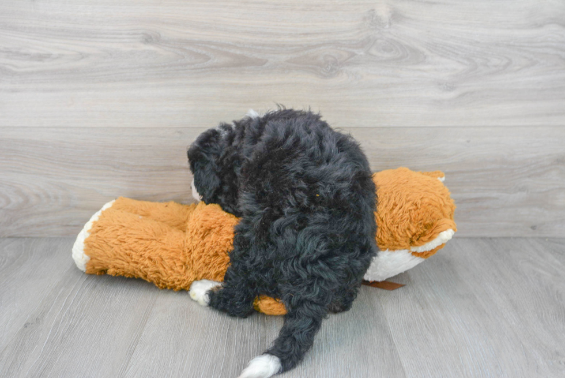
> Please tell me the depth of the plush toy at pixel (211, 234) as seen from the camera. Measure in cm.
Its depth is about 72.0cm.
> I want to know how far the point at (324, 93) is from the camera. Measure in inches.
Somewhere near 32.6in.
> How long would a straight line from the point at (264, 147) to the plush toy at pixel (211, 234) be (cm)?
14.7cm or so.
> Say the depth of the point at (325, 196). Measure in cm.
63.2cm from the camera.
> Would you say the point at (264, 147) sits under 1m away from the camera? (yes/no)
yes
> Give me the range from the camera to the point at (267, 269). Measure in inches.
About 26.2in from the camera.
